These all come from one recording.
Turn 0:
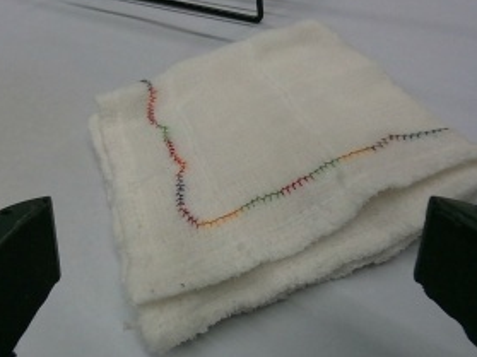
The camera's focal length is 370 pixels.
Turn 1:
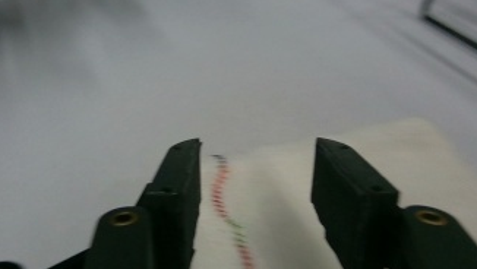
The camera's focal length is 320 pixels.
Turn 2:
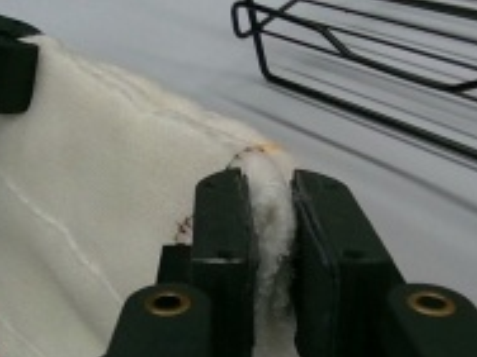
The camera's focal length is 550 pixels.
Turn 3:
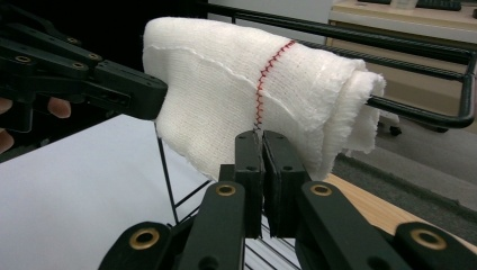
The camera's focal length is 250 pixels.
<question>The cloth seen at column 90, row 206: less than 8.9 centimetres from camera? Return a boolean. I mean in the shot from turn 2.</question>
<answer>false</answer>
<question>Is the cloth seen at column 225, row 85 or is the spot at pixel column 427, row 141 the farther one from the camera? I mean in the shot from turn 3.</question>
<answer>the spot at pixel column 427, row 141</answer>
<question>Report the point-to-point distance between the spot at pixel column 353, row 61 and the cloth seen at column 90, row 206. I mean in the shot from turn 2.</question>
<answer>20.9 centimetres</answer>
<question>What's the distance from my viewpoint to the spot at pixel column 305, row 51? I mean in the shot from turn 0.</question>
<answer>20.2 centimetres</answer>
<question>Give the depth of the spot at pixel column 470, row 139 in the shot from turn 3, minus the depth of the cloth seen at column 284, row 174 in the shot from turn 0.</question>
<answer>139.2 centimetres</answer>
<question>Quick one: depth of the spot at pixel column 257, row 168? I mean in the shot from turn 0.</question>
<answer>15.8 centimetres</answer>
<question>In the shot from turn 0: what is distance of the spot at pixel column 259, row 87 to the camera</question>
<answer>18.9 centimetres</answer>
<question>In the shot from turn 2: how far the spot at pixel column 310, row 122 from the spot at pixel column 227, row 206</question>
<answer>20.0 centimetres</answer>
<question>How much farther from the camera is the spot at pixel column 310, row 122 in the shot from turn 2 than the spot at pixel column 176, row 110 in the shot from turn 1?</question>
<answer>8.7 centimetres</answer>
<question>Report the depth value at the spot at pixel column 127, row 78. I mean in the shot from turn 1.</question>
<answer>21.8 centimetres</answer>
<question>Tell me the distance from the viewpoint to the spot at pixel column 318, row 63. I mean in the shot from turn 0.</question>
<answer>19.5 centimetres</answer>
